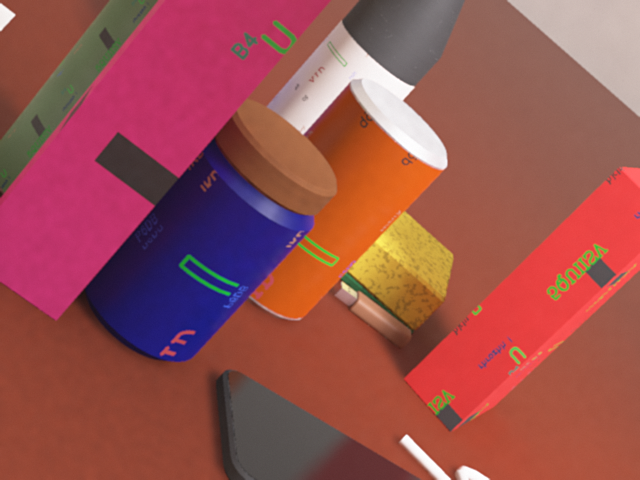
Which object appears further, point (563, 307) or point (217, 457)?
point (563, 307)

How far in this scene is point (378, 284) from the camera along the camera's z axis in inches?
29.58

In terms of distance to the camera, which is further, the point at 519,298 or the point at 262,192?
the point at 519,298

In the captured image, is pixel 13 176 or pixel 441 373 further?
pixel 441 373

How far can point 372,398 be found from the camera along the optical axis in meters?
0.66

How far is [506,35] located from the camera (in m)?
2.40

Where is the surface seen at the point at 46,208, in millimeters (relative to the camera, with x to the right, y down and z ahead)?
(-106, -12, 474)

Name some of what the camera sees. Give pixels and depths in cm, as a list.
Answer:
- can (368, 196): 60.8 cm
- plug (374, 315): 72.5 cm

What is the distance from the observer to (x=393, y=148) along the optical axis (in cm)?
59.7

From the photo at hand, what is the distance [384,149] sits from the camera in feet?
1.96

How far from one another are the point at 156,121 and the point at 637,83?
9.145 feet

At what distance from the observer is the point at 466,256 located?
996 millimetres

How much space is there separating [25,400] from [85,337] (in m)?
0.06

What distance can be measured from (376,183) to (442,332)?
234 mm

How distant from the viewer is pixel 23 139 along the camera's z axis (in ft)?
1.74

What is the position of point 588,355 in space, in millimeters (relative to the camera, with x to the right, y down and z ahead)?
(227, 98, 1030)

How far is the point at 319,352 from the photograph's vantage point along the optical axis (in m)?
0.65

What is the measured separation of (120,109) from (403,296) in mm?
331
